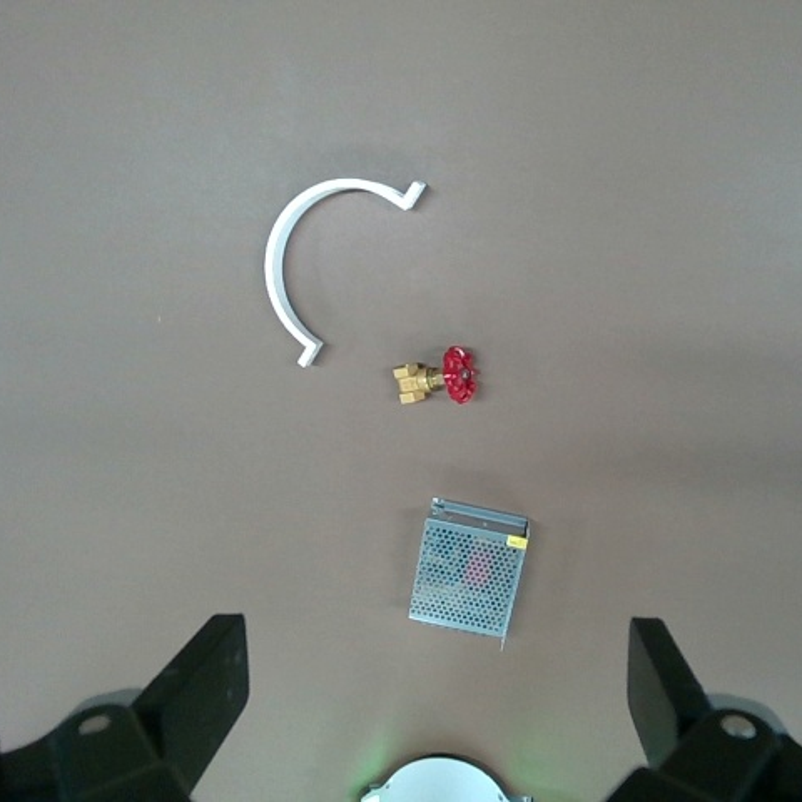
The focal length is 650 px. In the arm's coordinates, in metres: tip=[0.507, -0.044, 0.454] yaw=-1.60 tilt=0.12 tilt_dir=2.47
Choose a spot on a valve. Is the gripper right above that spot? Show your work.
Valve: at (418, 380)
Going straight down, the gripper lands at: (503, 382)
Offset right in the image ≈ -0.077 m
Offset up in the image ≈ 0.007 m
Image right, in the arm's axes = (cos(yaw), sin(yaw)) = (cos(-1.60), sin(-1.60)) = (-0.029, -1.000)
Image up, in the arm's axes = (-sin(yaw), cos(yaw)) = (1.000, -0.029)
Move = offset right × image right + offset up × image up = -0.077 × (-0.029, -1.000) + 0.007 × (1.000, -0.029) = (0.009, 0.077) m
Target = tip + move = (0.507, -0.044) + (0.009, 0.077) = (0.516, 0.033) m
Length of the move = √(0.009² + 0.077²) = 0.078 m
Lined up (within 0.02 m)? 0.078 ≥ 0.02, so no
